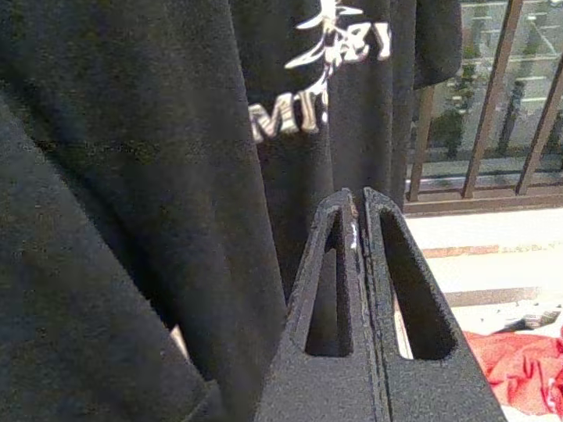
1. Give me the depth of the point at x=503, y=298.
About 52.0 inches
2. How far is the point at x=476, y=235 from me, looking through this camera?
About 45.1 inches
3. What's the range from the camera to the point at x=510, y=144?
About 43.1 inches
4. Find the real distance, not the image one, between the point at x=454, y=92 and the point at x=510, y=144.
About 8.1 inches
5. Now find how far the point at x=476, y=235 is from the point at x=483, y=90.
About 13.1 inches
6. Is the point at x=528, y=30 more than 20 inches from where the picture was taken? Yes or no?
Yes
